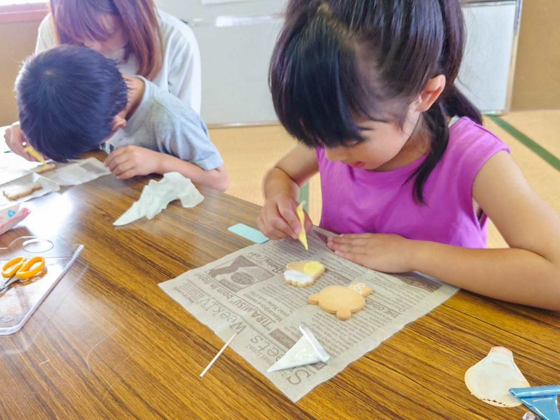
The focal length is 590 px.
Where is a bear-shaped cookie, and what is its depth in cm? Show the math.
Location: (341, 299)
Endpoints: (310, 303), (372, 290)
Size in the image = sqrt((372 - 310)^2 + (303 - 290)^2) = 63 px
Actual size: about 6.8 cm
Depth = focal length * actual size / size in the image = 590 * 6.8 / 63 = 63.7 cm
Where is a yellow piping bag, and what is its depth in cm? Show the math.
Location: (303, 224)
Endpoints: (301, 201), (305, 249)
Size in the image = sqrt((305 - 301)^2 + (249 - 201)^2) = 48 px
Actual size: about 6.2 cm
Depth = focal length * actual size / size in the image = 590 * 6.2 / 48 = 76.2 cm
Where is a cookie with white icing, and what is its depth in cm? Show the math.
Location: (303, 272)
Endpoints: (283, 277), (324, 268)
Size in the image = sqrt((324 - 283)^2 + (277 - 268)^2) = 42 px
Actual size: about 4.7 cm
Depth = focal length * actual size / size in the image = 590 * 4.7 / 42 = 66.0 cm
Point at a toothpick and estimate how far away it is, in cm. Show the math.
Location: (218, 354)
Endpoints: (200, 377), (236, 332)
Size in the image = sqrt((236 - 200)^2 + (377 - 332)^2) = 58 px
Actual size: about 5.5 cm
Depth = focal length * actual size / size in the image = 590 * 5.5 / 58 = 55.9 cm
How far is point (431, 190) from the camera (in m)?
0.81
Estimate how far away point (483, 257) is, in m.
0.66
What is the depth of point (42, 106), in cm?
87.1
